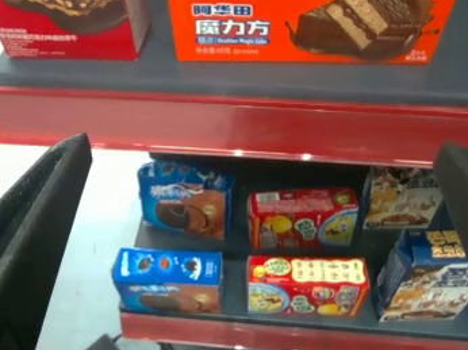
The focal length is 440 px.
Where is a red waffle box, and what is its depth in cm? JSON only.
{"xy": [298, 218], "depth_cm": 55.2}
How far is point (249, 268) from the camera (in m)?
0.504
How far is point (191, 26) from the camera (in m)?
0.265
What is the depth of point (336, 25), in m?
0.253
